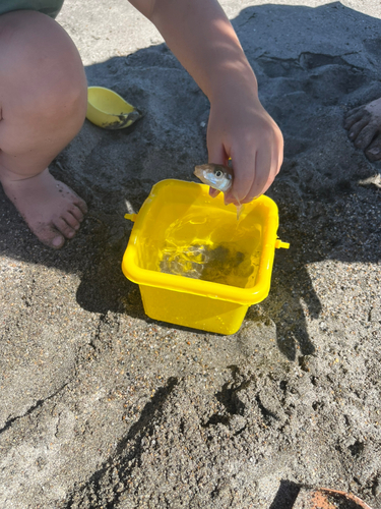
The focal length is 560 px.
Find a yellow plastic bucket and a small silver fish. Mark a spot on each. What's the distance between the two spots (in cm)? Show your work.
Yellow plastic bucket: pixel (201, 257), depth ~ 65.2 cm
Small silver fish: pixel (217, 179), depth ~ 49.2 cm
Offset across the image ~ 7.0 cm
Depth offset = 65.2 - 49.2 = 16.0 cm
Distance = sqrt(offset across the image**2 + depth offset**2) = sqrt(7.0**2 + 16.0**2) = 17.5 cm
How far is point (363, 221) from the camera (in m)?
0.70
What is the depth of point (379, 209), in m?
0.72
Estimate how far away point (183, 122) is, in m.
0.83
